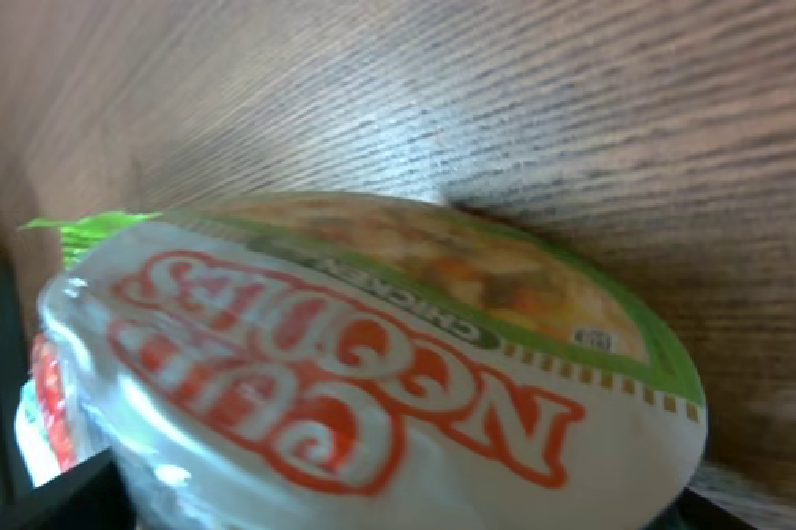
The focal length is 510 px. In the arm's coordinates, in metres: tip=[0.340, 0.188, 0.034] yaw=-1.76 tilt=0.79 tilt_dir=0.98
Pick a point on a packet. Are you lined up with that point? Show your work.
Packet: at (383, 393)
Where the gripper would land if lowered straight down: (366, 469)
Gap right in the picture ~ 0.017 m
Gap up in the picture ~ 0.024 m
Picture right, in the arm's axes = (cos(yaw), sin(yaw)) = (cos(-1.76), sin(-1.76)) = (-0.188, -0.982)
Picture up, in the arm's axes = (-sin(yaw), cos(yaw)) = (0.982, -0.188)
Move = gap right * picture right + gap up * picture up = 0.017 * (-0.188, -0.982) + 0.024 * (0.982, -0.188) = (0.020, -0.021) m
Goal = tip + move = (0.340, 0.188) + (0.020, -0.021) = (0.360, 0.167) m
Length of the move = sqrt(0.020**2 + (-0.021)**2) = 0.029 m
Lined up (within 0.02 m)? 0.029 >= 0.02, so no
